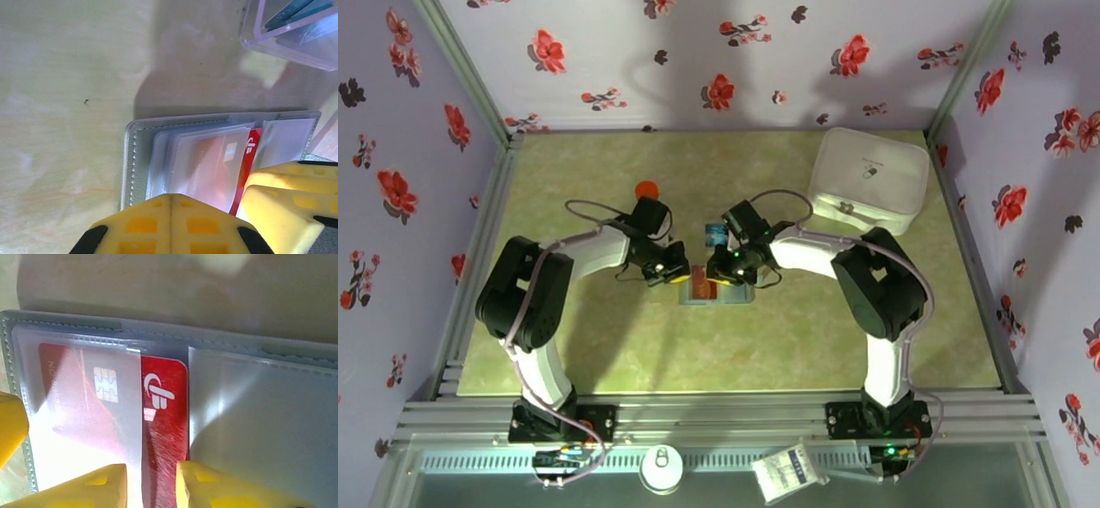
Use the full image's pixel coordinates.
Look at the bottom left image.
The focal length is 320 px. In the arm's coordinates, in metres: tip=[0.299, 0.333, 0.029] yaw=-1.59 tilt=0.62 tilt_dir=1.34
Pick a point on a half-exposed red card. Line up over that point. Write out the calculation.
Half-exposed red card: at (164, 402)
Spot straight below the gripper: (166, 463)
Offset right in the picture ≈ 0.000 m
Offset up in the picture ≈ 0.021 m
Picture right, in the arm's axes = (cos(yaw), sin(yaw)) = (cos(-1.59), sin(-1.59)) = (-0.019, -1.000)
Picture up, in the arm's axes = (-sin(yaw), cos(yaw)) = (1.000, -0.019)
Move = offset right × picture right + offset up × picture up = 0.000 × (-0.019, -1.000) + 0.021 × (1.000, -0.019) = (0.021, 0.000) m
Goal = tip + move = (0.299, 0.333) + (0.021, 0.000) = (0.320, 0.333) m
Distance to move = √(0.021² + 0.000²) = 0.021 m
Lined up to begin with (within 0.02 m)? 0.021 ≥ 0.02, so no
